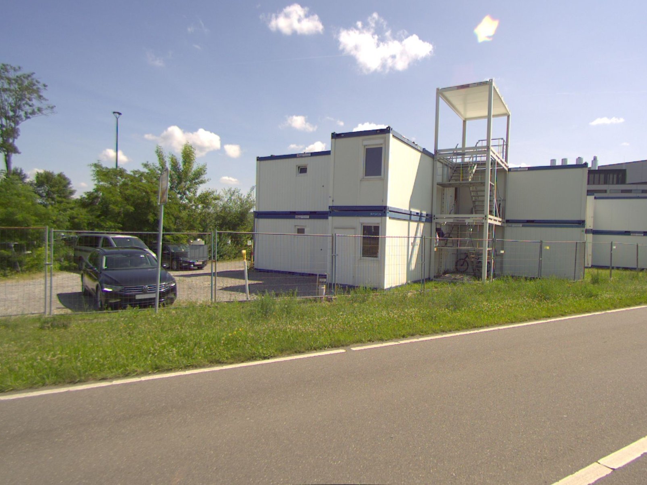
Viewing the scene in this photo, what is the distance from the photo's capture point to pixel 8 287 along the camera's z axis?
13712 millimetres

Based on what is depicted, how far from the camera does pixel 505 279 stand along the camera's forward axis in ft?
40.9

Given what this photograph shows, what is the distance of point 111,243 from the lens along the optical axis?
64.4 ft

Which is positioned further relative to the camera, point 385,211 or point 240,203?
point 240,203

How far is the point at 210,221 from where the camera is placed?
30780mm

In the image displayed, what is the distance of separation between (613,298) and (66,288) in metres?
16.4

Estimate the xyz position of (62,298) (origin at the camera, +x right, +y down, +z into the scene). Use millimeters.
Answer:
(-7274, 1505, 11527)

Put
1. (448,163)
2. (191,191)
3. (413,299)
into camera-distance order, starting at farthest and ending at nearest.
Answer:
(191,191), (448,163), (413,299)

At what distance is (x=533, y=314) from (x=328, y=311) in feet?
14.1

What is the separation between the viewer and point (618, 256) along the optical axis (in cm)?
3089

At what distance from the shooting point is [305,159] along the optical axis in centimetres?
1876

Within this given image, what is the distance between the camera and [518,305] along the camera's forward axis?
28.8ft

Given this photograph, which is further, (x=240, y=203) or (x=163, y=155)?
(x=240, y=203)

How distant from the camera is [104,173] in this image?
87.3 feet

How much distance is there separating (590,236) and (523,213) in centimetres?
1670

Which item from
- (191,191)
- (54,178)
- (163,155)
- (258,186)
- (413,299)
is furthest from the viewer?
(54,178)

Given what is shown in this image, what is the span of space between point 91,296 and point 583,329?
1241 centimetres

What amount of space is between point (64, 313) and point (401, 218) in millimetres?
10984

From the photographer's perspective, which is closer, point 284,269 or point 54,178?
point 284,269

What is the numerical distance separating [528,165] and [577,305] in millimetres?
12926

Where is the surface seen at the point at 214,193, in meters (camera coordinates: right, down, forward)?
(-8.18, -3.55, 30.48)

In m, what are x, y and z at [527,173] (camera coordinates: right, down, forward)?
(10.58, -3.42, 20.06)

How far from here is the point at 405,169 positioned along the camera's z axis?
1546 centimetres
